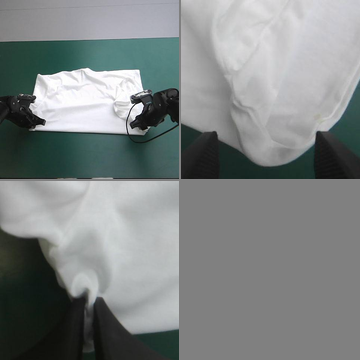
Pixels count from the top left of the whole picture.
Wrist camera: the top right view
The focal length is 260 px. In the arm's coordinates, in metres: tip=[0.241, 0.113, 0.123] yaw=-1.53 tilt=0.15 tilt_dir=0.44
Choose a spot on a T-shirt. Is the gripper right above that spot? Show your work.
T-shirt: at (278, 147)
Where the gripper would land: (267, 117)
Offset right in the picture ≈ 0.007 m
Offset up in the picture ≈ -0.017 m
Picture right, in the arm's axes = (cos(yaw), sin(yaw)) = (cos(-1.53), sin(-1.53)) = (0.041, -0.999)
Picture up, in the arm's axes = (-sin(yaw), cos(yaw)) = (0.999, 0.041)
Move = offset right * picture right + offset up * picture up = 0.007 * (0.041, -0.999) + (-0.017) * (0.999, 0.041) = (-0.017, -0.008) m
Goal = tip + move = (0.241, 0.113) + (-0.017, -0.008) = (0.224, 0.105) m
Distance to move = sqrt((-0.017)^2 + (-0.008)^2) = 0.019 m
Lined up (within 0.02 m)? 0.019 < 0.02, so yes
